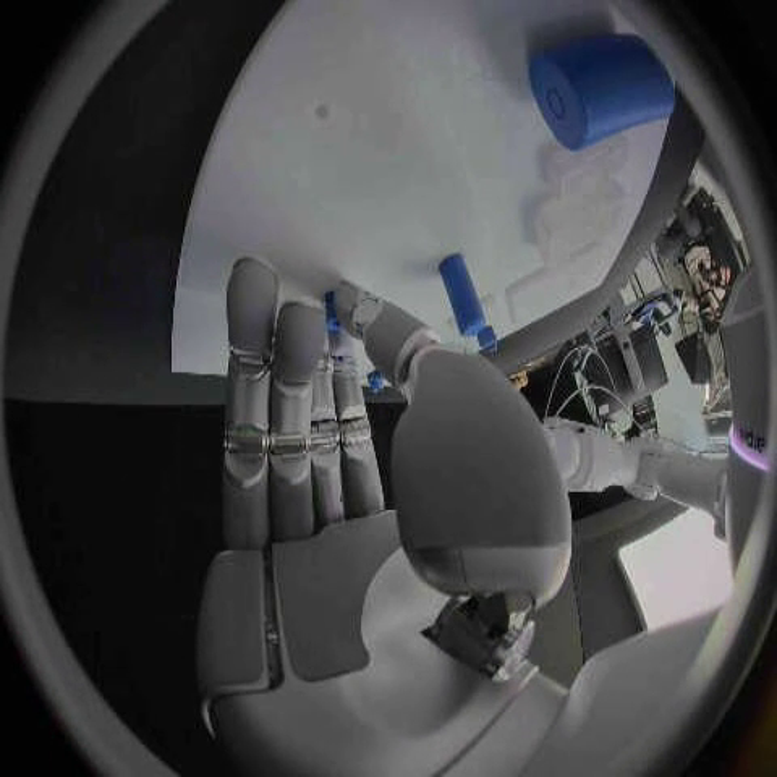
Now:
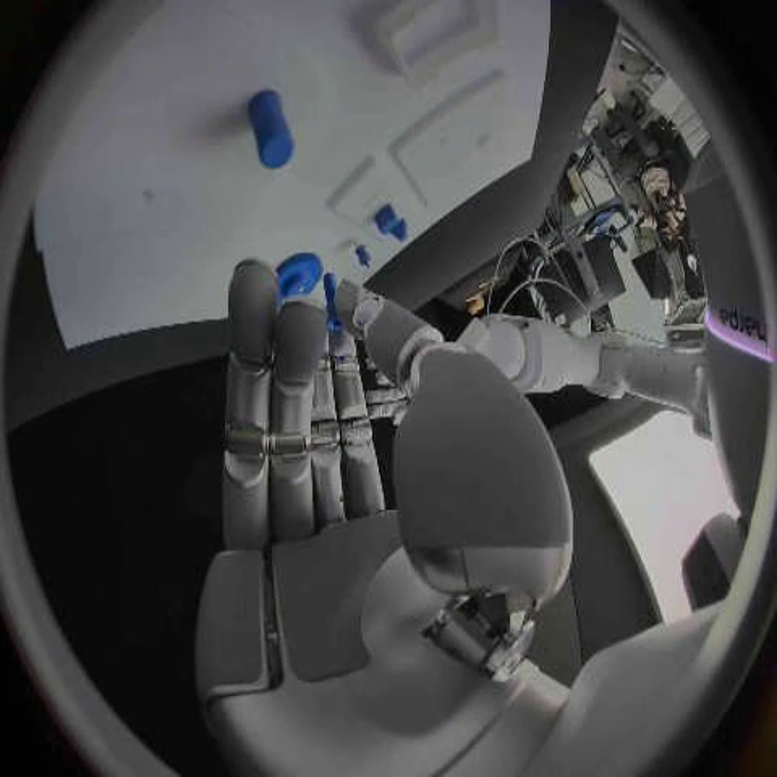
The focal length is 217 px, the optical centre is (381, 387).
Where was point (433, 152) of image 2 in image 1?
[535, 291]
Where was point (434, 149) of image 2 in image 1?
[537, 289]
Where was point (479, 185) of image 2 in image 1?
[558, 306]
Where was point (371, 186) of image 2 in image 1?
[485, 312]
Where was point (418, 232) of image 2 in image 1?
[499, 338]
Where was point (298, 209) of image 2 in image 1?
[426, 321]
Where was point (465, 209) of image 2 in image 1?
[540, 321]
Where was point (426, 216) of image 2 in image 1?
[510, 327]
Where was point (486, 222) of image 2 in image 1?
[552, 328]
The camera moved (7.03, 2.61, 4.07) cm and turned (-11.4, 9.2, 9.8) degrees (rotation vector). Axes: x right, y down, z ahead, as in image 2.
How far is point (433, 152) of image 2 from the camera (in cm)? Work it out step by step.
Match in image 1: (535, 291)
Lens distortion: too large to triangulate
Depth ~ 15.3 cm
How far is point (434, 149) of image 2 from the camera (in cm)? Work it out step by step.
Match in image 1: (537, 289)
Lens distortion: too large to triangulate
Depth ~ 14.9 cm
